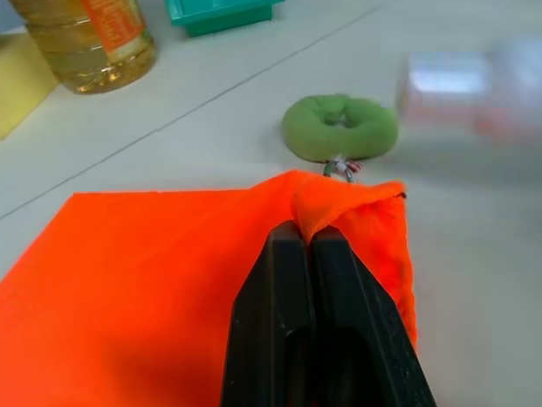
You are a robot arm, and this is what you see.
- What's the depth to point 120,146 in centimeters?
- 25.5 centimeters.
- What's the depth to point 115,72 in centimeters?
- 30.6 centimeters.
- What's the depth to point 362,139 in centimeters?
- 20.3 centimeters.
